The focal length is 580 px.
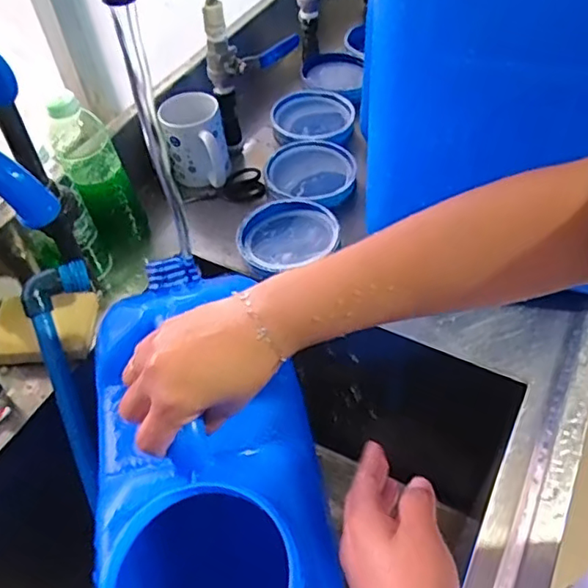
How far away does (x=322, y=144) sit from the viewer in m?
0.797

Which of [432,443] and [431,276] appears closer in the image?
[431,276]

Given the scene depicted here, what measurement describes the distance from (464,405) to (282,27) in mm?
656

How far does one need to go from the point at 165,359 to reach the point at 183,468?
8.4cm

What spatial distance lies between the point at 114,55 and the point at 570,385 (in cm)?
71.9

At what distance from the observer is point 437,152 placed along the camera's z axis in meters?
0.544

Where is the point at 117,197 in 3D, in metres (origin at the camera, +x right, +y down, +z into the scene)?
(-0.207, -0.113, 0.679)

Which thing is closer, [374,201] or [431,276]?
[431,276]

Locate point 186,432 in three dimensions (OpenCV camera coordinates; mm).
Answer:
(-72, 92, 386)

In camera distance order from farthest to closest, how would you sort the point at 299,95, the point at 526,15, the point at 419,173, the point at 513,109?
1. the point at 299,95
2. the point at 419,173
3. the point at 513,109
4. the point at 526,15

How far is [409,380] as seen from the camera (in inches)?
32.14

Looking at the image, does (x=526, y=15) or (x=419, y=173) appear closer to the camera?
(x=526, y=15)

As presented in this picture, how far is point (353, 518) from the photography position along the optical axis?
0.343 metres

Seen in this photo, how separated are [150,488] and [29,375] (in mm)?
292

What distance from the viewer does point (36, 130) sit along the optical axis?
73.6 centimetres

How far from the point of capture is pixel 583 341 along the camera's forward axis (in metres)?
0.594

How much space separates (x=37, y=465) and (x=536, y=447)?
0.708 meters

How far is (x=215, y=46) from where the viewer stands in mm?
716

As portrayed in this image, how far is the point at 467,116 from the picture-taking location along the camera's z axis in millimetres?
502

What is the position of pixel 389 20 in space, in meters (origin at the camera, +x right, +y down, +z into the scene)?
(0.078, -0.224, 0.474)

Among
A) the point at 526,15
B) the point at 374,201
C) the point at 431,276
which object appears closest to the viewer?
the point at 431,276

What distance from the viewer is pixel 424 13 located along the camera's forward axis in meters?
0.457

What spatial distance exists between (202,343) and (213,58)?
488 mm
